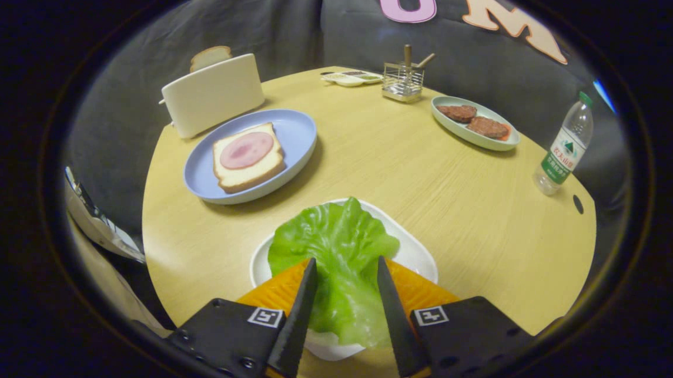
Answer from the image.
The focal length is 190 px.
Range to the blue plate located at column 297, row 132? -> 0.286 metres
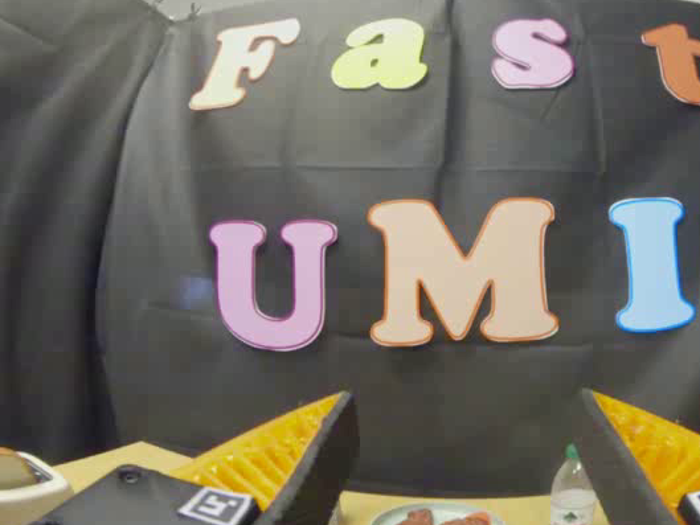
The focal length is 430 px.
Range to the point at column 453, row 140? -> 0.849 metres
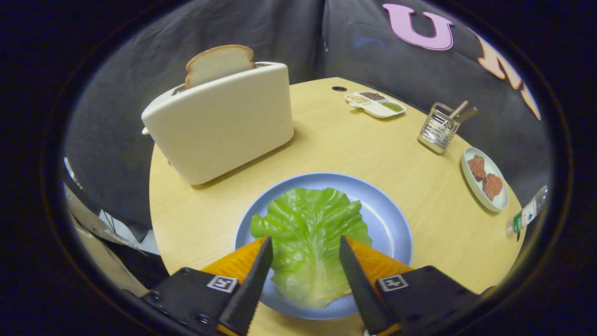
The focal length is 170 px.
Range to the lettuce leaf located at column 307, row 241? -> 0.135 metres
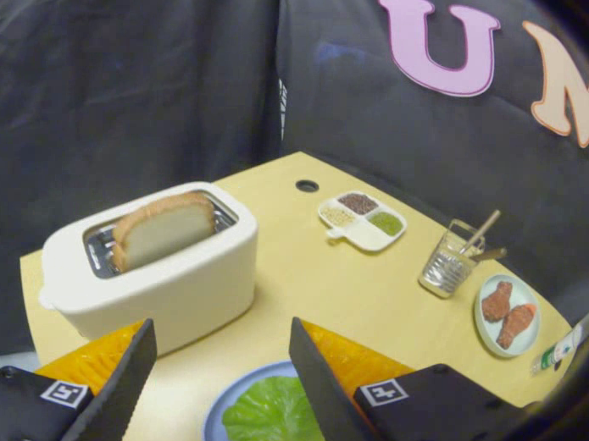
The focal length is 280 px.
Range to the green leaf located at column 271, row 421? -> 0.209 metres
